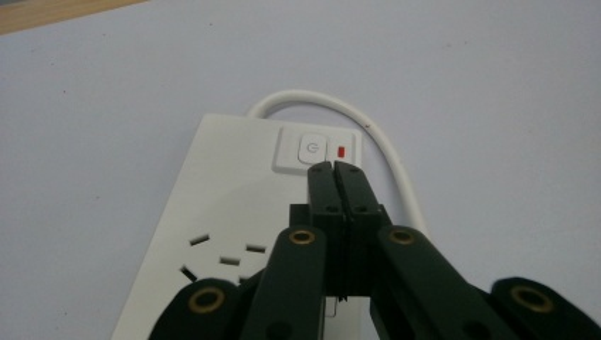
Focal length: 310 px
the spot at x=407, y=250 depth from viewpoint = 2.6 in
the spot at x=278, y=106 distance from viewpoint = 7.8 in
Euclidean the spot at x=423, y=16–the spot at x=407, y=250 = 10.3 in
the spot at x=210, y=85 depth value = 8.3 in
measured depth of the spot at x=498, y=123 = 7.8 in
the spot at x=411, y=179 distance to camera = 6.8 in
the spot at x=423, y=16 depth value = 10.4 in
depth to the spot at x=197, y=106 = 7.9 in
